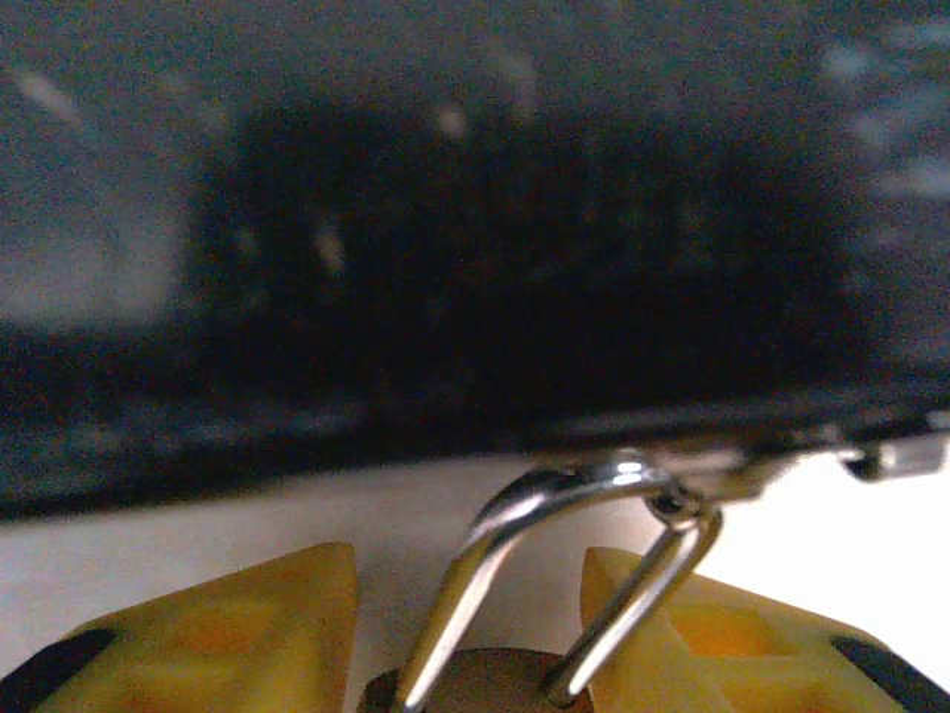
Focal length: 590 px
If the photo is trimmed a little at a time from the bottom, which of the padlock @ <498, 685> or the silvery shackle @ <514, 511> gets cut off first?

the padlock

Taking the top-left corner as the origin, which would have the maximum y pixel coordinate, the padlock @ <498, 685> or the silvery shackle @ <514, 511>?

the padlock

